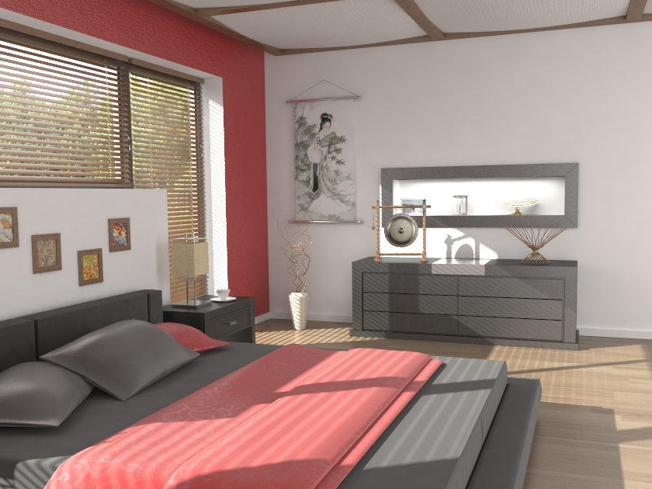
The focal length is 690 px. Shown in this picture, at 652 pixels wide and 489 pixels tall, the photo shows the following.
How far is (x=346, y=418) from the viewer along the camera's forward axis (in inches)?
94.5

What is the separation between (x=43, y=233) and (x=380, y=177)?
314cm

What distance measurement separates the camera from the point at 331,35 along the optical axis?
201 inches

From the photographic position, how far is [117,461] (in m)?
2.10

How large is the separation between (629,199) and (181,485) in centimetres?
448

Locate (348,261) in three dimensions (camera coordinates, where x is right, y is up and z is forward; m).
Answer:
(0.20, -0.16, 6.15)

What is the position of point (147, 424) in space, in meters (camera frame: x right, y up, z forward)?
(-0.63, -0.64, 2.41)

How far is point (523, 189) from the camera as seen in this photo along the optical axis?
5.83m

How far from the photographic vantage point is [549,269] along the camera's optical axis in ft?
16.5

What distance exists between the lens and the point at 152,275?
4.51 metres

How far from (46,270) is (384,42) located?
3300 mm

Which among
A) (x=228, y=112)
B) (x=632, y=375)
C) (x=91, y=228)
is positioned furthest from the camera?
(x=228, y=112)

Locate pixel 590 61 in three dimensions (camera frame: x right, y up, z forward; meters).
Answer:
(2.04, 1.41, 5.35)

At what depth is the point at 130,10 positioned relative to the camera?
443cm

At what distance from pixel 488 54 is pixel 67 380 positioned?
4.24m

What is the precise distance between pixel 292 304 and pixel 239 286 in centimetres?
48

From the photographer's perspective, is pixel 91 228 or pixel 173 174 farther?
pixel 173 174

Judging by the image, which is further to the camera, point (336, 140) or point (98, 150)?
point (336, 140)

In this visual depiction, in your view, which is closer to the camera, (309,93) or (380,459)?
(380,459)

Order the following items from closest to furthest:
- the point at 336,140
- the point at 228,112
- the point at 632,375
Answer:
the point at 632,375 → the point at 228,112 → the point at 336,140

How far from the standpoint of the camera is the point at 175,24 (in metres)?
4.92

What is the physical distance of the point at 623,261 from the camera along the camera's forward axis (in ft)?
17.6

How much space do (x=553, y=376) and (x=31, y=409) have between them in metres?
3.09
